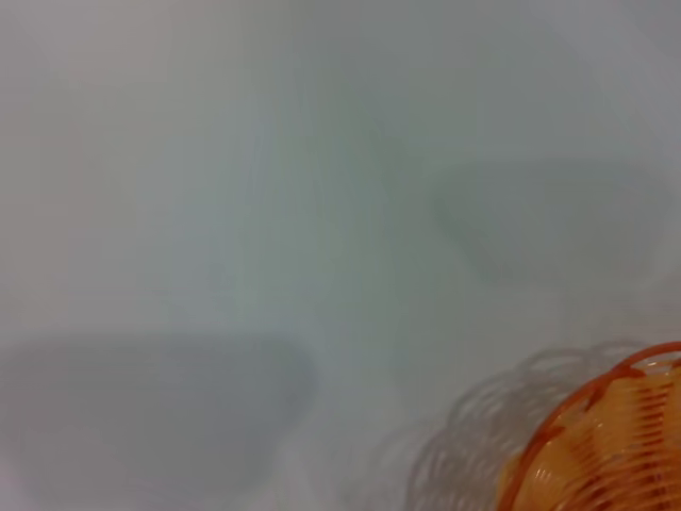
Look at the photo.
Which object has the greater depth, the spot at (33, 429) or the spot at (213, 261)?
the spot at (213, 261)

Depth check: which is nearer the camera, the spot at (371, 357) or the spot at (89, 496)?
the spot at (89, 496)

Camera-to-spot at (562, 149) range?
288mm

